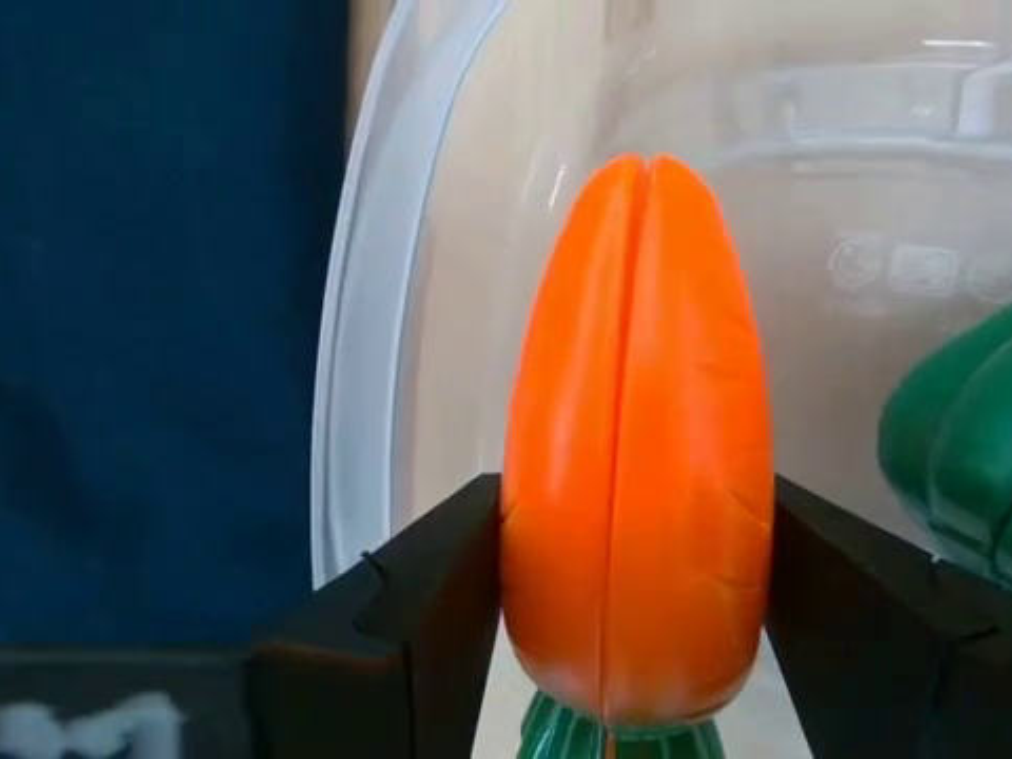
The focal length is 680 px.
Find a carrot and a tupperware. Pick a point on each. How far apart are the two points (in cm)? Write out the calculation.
Carrot: pixel (635, 462), depth ≈ 7.9 cm
Tupperware: pixel (930, 144), depth ≈ 11.4 cm
Difference across the image ≈ 7.3 cm
Depth difference = 11.4 - 7.9 = 3.5 cm
Total distance = √(difference across the image² + depth difference²) = √(7.3² + 3.5²) = 8.1 cm
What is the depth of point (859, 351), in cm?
12.2
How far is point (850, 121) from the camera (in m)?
0.117
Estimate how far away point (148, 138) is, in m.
0.142
